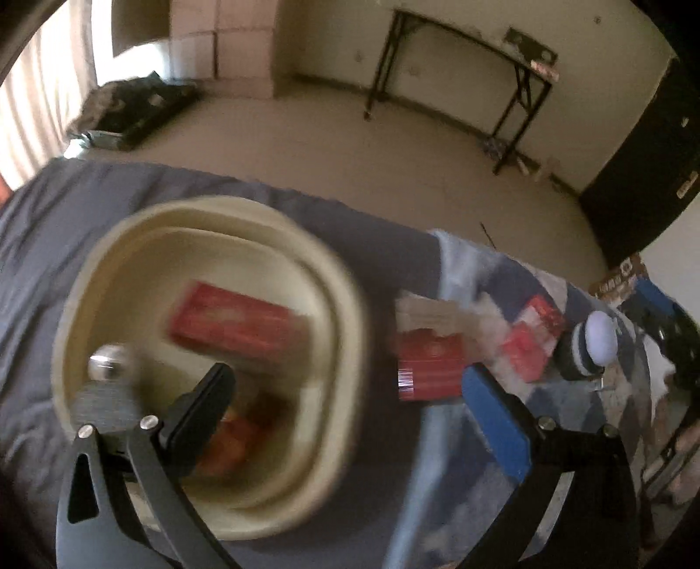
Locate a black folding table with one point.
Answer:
[474, 39]

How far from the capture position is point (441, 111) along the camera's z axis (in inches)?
56.04

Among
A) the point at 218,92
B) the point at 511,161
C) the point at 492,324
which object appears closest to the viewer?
the point at 492,324

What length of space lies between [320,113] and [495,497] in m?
1.69

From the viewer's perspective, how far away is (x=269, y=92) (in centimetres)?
114.1

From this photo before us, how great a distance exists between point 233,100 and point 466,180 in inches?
56.79

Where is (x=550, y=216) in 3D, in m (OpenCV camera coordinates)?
(1.391, -0.542, 1.359)

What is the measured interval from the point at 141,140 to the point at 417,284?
147.4 cm

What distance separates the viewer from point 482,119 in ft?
4.53

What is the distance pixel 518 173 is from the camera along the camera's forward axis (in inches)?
59.14

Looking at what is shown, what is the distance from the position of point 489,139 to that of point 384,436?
2.03 meters

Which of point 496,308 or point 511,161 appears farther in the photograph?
point 511,161

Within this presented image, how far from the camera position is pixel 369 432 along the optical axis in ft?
0.68

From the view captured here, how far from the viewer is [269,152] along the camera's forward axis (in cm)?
101.3

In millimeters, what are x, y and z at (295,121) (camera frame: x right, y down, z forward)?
(-263, -921, 1177)

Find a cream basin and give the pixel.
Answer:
[346, 306]

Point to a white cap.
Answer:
(601, 338)

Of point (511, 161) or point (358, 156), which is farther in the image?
point (511, 161)

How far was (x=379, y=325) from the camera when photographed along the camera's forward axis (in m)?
0.25

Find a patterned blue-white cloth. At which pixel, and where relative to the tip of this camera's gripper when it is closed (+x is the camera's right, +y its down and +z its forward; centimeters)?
(481, 271), offset (16.9, -6.5, 17.1)

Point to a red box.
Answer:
(236, 324)

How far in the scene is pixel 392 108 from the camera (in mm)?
1487
